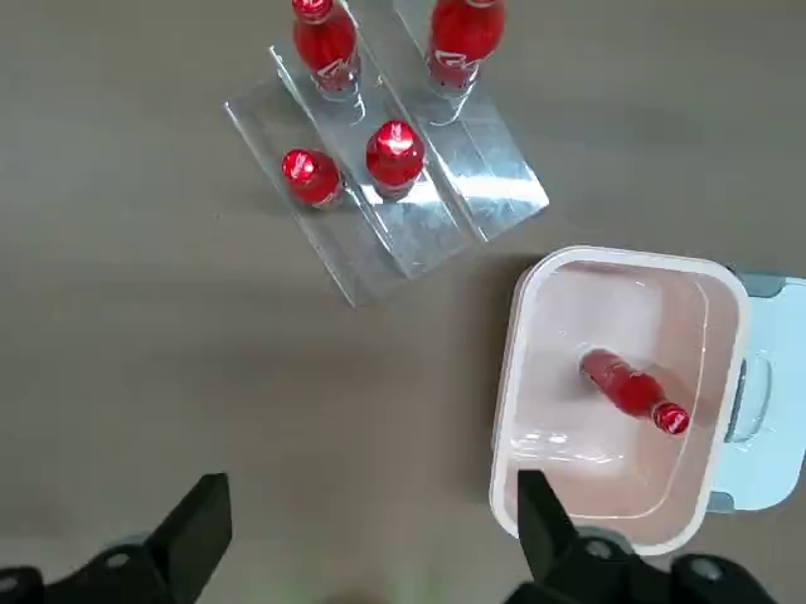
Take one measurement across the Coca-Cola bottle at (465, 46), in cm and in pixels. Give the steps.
True size: about 4.6 cm
Endpoints: (430, 43), (494, 49)
Apparent size = sqrt((494 - 430)^2 + (49 - 43)^2) = 64 px
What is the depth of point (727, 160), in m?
0.599
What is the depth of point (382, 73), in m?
0.584
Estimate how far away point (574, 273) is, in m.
0.620
